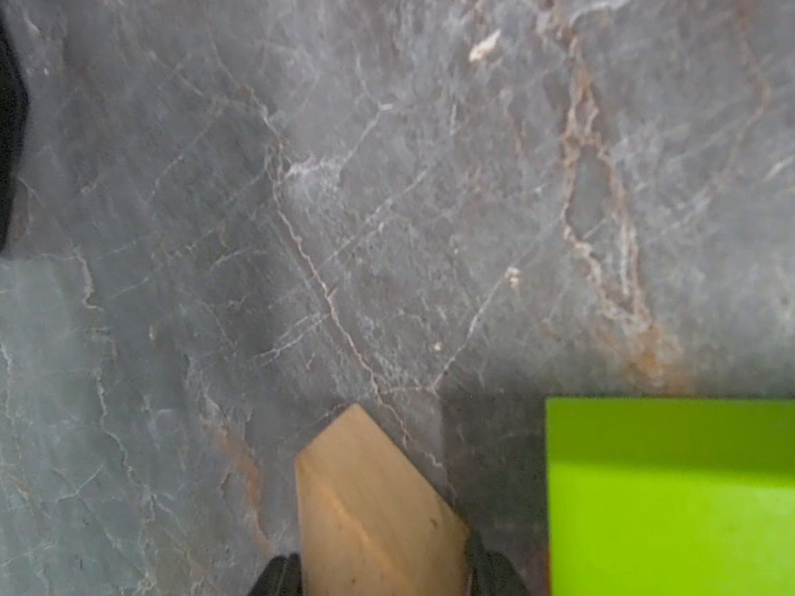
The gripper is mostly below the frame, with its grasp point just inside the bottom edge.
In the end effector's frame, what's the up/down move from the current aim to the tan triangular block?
0.012 m up.

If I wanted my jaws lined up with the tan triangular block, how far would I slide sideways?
0.001 m to the right.

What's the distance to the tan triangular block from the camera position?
0.091 m.

